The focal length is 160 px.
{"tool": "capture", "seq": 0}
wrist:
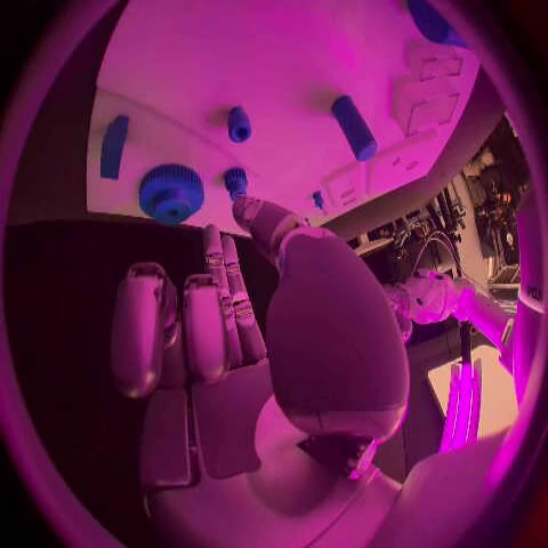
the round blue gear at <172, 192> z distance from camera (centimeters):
10.2
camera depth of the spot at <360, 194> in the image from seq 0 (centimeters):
23.2
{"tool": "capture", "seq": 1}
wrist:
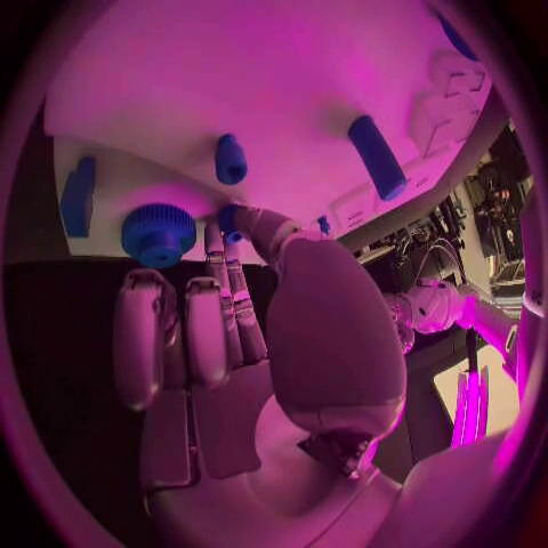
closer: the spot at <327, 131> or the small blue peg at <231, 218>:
spot at <327, 131>
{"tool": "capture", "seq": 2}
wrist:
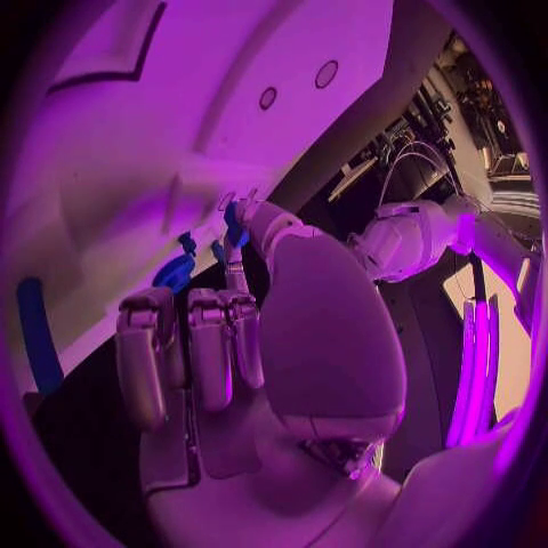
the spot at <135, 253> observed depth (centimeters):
9.3
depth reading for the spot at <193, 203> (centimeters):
10.8
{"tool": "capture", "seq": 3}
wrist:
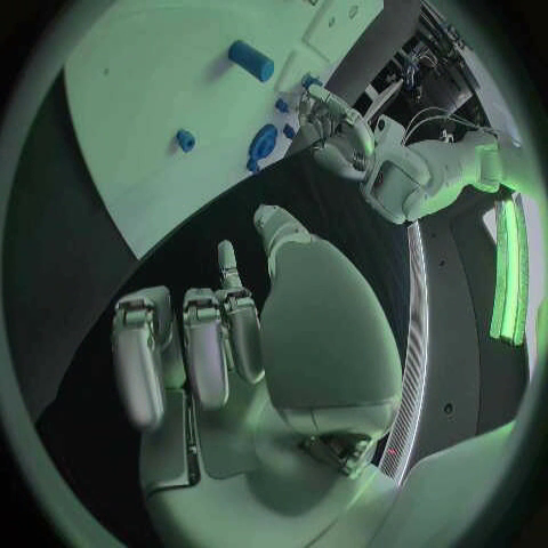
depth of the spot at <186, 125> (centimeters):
10.3
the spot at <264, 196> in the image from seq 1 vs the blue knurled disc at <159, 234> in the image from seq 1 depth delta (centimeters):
2.7
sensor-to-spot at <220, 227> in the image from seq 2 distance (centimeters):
19.7
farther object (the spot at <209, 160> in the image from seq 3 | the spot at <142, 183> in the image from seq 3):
spot at <209, 160> in the image from seq 3
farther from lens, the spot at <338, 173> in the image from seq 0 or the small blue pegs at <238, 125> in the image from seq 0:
spot at <338, 173> in the image from seq 0
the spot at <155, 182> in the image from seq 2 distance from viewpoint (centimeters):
6.8
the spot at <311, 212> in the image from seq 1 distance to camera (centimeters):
16.9
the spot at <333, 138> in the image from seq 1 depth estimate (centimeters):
6.9
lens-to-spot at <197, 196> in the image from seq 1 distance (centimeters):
8.8
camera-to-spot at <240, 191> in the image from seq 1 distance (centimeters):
9.8
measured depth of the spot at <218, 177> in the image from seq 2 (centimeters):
10.6
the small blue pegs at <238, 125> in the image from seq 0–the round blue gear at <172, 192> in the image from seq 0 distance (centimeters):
7.2
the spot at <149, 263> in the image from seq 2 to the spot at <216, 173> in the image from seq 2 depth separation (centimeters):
2.3
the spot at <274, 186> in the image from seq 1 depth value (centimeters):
10.5
